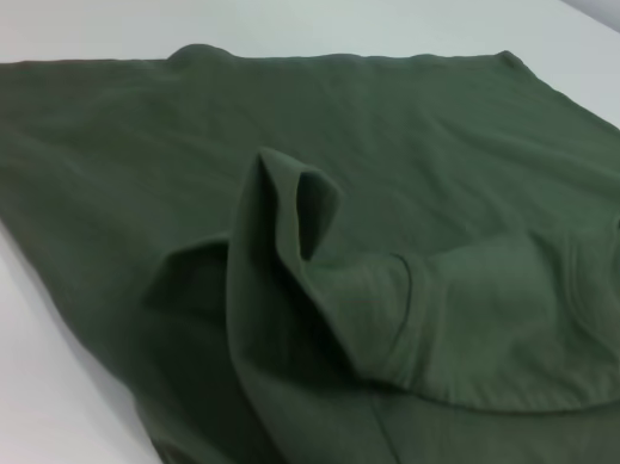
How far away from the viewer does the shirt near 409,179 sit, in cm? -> Close to 44.8 centimetres.
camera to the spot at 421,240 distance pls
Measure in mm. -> Approximately 392 millimetres.
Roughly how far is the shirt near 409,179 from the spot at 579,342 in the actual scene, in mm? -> It comes to 146 millimetres.
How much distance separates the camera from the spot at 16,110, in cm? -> It's 39.4 centimetres away.
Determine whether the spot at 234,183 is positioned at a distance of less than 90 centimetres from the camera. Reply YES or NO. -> YES
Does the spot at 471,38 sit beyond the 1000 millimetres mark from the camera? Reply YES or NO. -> NO
